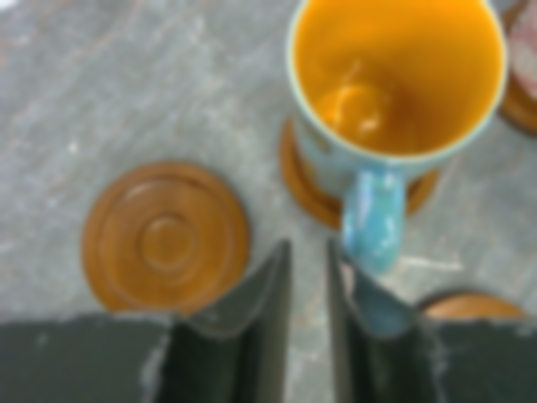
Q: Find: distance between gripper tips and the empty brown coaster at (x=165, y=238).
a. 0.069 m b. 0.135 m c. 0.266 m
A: b
